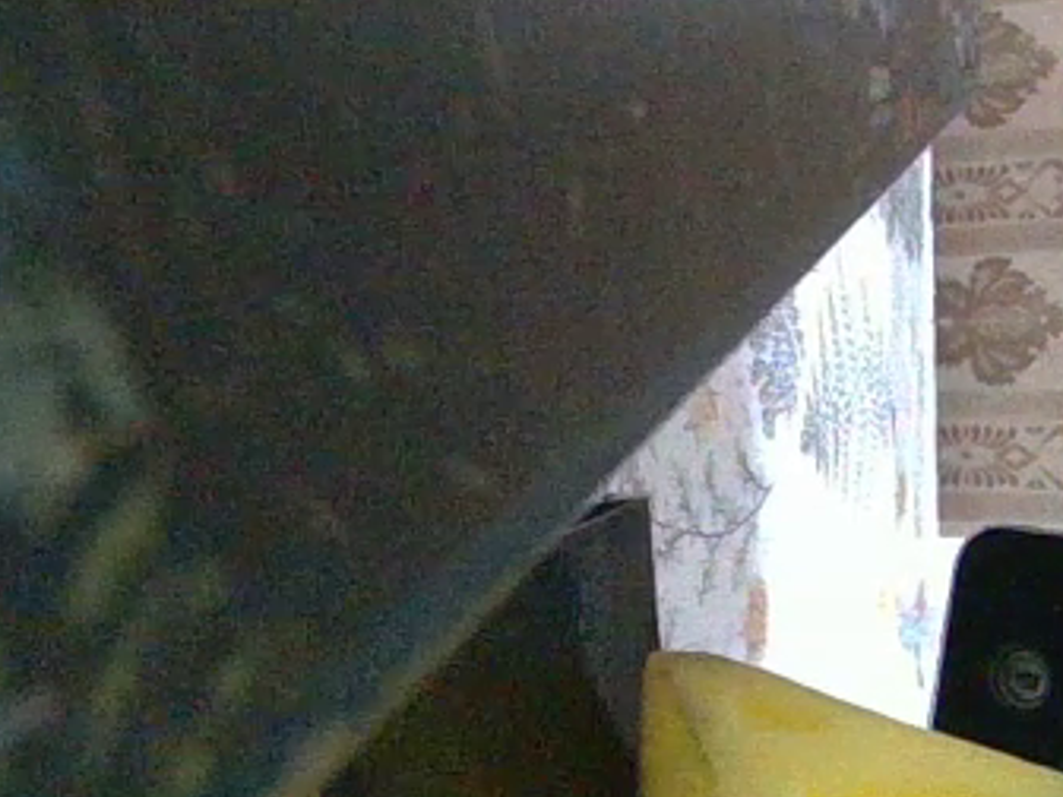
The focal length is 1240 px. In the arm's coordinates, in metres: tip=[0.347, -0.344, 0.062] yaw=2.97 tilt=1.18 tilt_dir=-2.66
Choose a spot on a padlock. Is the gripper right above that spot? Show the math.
Padlock: pixel (485, 776)
Going straight down, the gripper lands at: (455, 721)
Error right in the picture ≈ -0.004 m
Error up in the picture ≈ -0.003 m
Picture right, in the arm's axes = (cos(yaw), sin(yaw)) = (cos(2.97), sin(2.97)) = (-0.985, 0.171)
Picture up, in the arm's axes = (-sin(yaw), cos(yaw)) = (-0.171, -0.985)
Move = error right × picture right + error up × picture up = -0.004 × (-0.985, 0.171) + (-0.003) × (-0.171, -0.985) = (0.004, 0.002) m
Goal = tip + move = (0.347, -0.344) + (0.004, 0.002) = (0.351, -0.342) m
Length of the move = √(0.004² + 0.002²) = 0.004 m
Lined up (within 0.02 m)? 0.004 < 0.02, so yes
